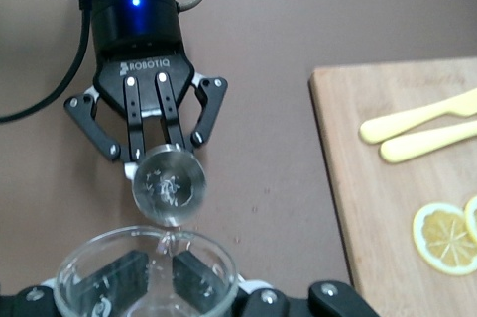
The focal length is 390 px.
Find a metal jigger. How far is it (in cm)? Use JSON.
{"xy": [169, 181], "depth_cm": 23.5}
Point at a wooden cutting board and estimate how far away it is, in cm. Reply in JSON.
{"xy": [446, 315], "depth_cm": 29.9}
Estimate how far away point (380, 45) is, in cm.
44.5
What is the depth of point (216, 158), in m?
0.39
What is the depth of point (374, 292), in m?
0.31
